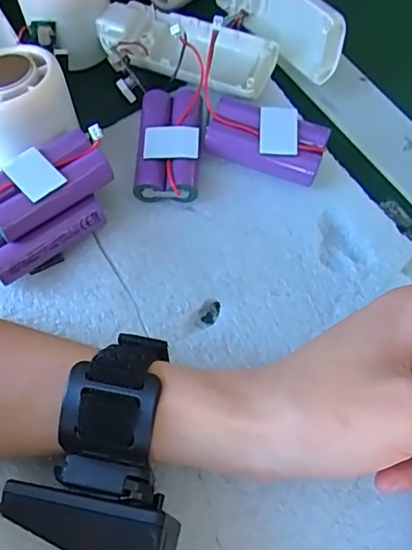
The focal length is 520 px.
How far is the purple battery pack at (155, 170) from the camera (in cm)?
30.1
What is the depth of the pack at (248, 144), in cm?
29.8
